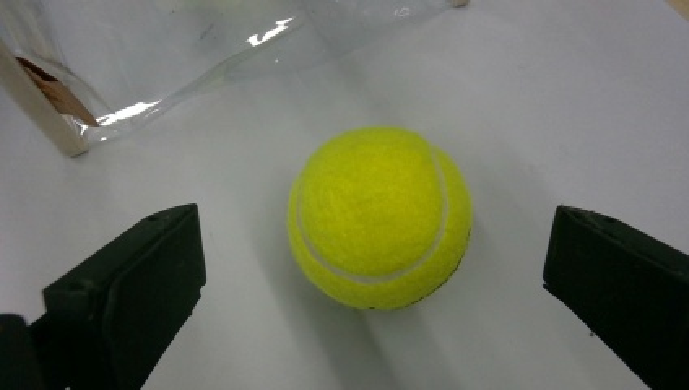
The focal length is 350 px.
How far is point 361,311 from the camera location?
0.151 metres

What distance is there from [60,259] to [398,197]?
0.524 ft

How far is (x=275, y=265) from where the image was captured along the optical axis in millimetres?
159

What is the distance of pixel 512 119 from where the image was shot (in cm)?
18.5

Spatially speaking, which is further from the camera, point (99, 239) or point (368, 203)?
point (99, 239)

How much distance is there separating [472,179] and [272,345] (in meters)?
0.120

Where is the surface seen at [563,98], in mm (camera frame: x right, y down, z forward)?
(120, -53, 190)

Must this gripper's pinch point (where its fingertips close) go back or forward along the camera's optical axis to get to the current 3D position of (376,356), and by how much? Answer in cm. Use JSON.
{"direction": "forward", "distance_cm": 3.3}

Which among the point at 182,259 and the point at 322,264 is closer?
the point at 182,259

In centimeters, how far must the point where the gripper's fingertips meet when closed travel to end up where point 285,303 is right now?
6.5

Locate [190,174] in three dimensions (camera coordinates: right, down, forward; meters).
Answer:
(-0.076, -0.010, 0.175)

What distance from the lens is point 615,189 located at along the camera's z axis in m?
0.171

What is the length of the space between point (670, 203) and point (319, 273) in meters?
0.174

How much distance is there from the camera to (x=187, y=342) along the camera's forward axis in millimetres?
147

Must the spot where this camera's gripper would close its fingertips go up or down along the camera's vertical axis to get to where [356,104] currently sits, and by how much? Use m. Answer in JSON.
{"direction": "up", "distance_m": 0.057}

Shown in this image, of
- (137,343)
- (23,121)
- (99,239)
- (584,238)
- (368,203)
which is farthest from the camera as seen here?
(23,121)

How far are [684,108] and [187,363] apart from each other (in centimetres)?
27.6

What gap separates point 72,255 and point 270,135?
107 millimetres

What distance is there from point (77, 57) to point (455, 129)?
0.217 m

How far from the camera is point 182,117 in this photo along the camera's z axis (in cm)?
18.7

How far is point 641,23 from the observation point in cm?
20.9

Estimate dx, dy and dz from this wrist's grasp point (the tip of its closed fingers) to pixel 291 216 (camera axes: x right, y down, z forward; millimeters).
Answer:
(-26, -1, 8)

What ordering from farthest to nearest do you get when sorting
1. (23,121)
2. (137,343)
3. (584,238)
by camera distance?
(23,121)
(584,238)
(137,343)

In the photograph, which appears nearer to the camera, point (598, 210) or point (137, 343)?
point (137, 343)

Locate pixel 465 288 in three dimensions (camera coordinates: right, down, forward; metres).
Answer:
(0.054, 0.041, 0.155)

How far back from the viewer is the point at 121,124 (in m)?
0.186

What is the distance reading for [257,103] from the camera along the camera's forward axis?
0.624 ft
